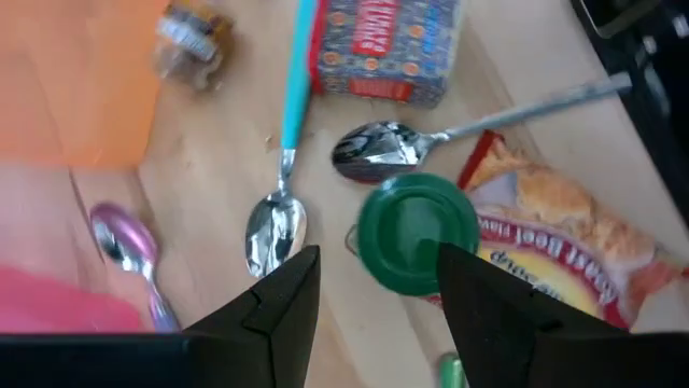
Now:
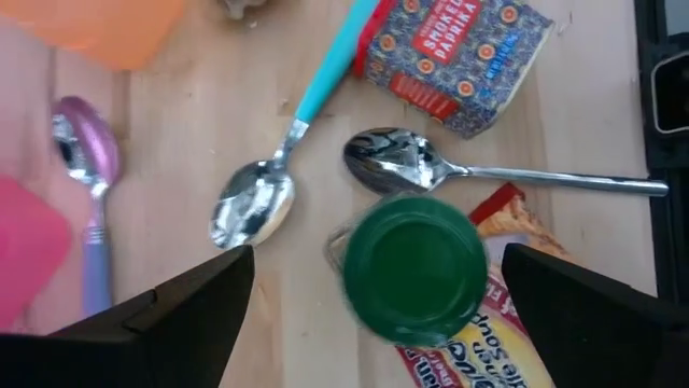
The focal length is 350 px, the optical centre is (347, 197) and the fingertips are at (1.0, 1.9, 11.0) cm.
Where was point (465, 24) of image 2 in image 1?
[391, 16]
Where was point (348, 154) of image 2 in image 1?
[337, 162]
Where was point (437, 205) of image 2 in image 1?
[415, 176]
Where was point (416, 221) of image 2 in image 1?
[401, 195]
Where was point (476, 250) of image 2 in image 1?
[461, 201]
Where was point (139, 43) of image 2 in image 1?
[135, 139]
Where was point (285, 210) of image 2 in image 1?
[303, 227]
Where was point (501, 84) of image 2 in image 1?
[439, 53]
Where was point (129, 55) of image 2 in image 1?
[131, 152]
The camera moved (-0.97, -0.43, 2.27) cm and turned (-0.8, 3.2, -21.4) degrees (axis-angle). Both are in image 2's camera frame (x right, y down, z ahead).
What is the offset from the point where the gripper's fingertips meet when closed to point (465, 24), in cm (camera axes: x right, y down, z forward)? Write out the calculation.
Same point in image 1: (391, 16)
Lens distortion: small
Without the rotation = (391, 16) rotated by (0.8, -3.2, 21.4) degrees = (435, 37)
Shift in x = 435 - 465 = -30 px
Pixels from centre = 435 - 347 = 88 px
Depth = (focal length * move right - pixels from centre * move ahead) / shift = (350 * (-0.97) - 88 * 2.27) / (-30) = (-339.5 - 199.76) / (-30) = -539.26 / (-30) = 18.0 cm
Right of the camera = (x - centre x) * depth / focal length = (465 - 347) * 18.0 / 350 = 6.1 cm
Down from the camera = (y - centre y) * depth / focal length = (24 - 197) * 18.0 / 350 = -8.9 cm
Offset = (right, down, depth) - fingertips = (6.1, -8.9, 18.0) - (1.0, 1.9, 11.0) = (5.1, -10.8, 7.0) cm
Between the fingers? no
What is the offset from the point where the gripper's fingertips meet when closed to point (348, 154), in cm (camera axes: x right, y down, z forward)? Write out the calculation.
Same point in image 1: (337, 162)
Lens distortion: small
Without the rotation = (337, 162) rotated by (0.8, -3.2, 21.4) degrees = (332, 152)
Shift in x = 332 - 348 = -16 px
Pixels from centre = 332 - 347 = -15 px
Depth = (focal length * move right - pixels from centre * move ahead) / shift = (350 * (-0.97) - (-15) * 2.27) / (-16) = (-339.5 - (-34.05)) / (-16) = -305.45 / (-16) = 19.1 cm
Right of the camera = (x - centre x) * depth / focal length = (348 - 347) * 19.1 / 350 = 0.1 cm
Down from the camera = (y - centre y) * depth / focal length = (154 - 197) * 19.1 / 350 = -2.3 cm
Offset = (right, down, depth) - fingertips = (0.1, -2.3, 19.1) - (1.0, 1.9, 11.0) = (-0.9, -4.2, 8.1) cm
Between the fingers? no
